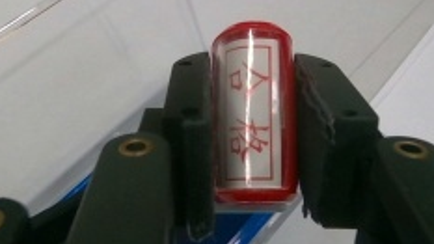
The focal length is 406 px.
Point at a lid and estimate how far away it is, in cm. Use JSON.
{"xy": [43, 79], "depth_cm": 24.8}
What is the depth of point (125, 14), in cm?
27.5
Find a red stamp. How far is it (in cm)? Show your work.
Pixel: (254, 120)
Edges: (251, 23), (256, 201)
Size in the image = sqrt((256 - 251)^2 + (201 - 23)^2) = 178 px
Physical size ≈ 4.6 cm
Distance = focal length * physical size / size in the image = 406 * 4.6 / 178 = 10.5 cm
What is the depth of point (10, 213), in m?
0.06
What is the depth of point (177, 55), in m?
0.26
